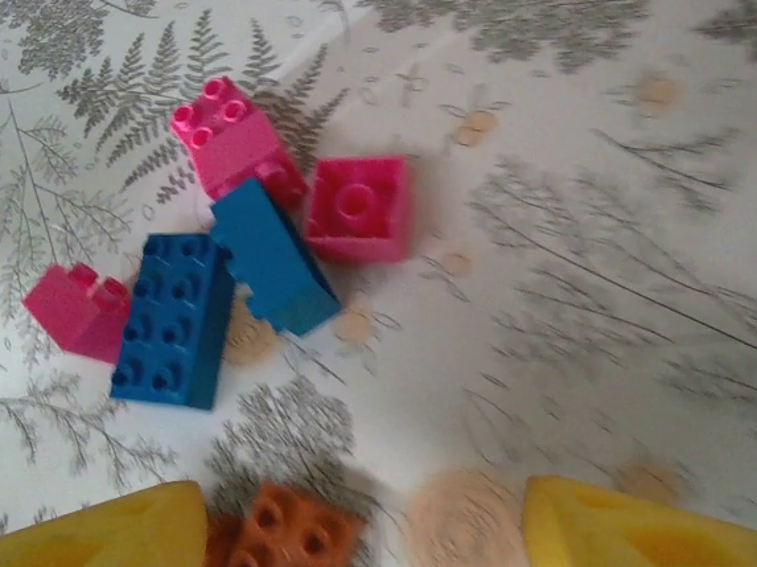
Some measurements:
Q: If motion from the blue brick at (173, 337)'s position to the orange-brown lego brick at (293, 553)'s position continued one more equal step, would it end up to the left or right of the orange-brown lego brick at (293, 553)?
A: right
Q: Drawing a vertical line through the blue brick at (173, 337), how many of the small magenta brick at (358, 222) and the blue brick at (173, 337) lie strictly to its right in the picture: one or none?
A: one
